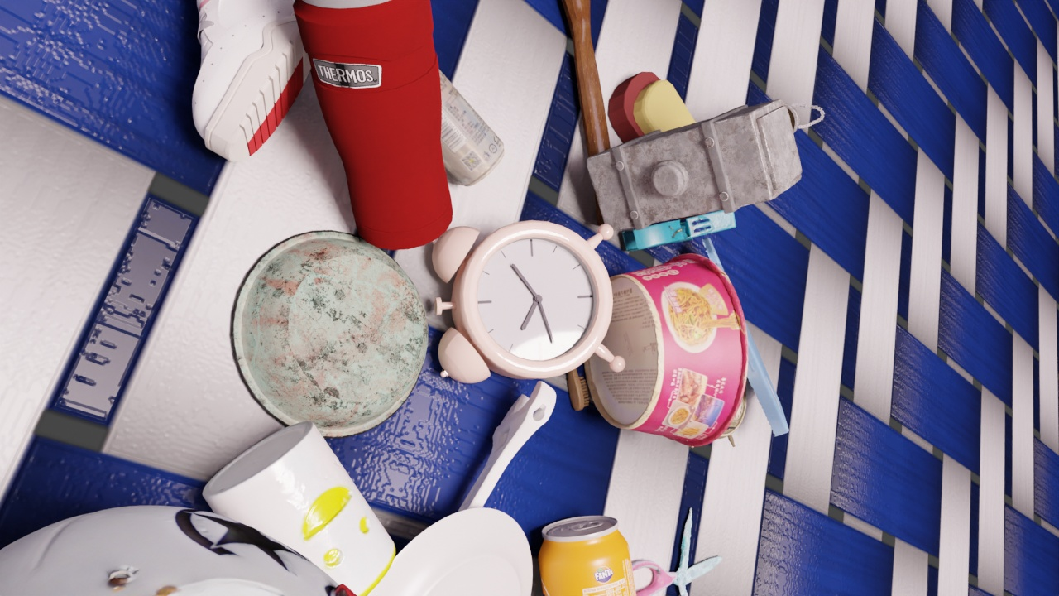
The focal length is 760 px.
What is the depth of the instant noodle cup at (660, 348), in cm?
69.0
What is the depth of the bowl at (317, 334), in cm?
56.1
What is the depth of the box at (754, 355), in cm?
82.8
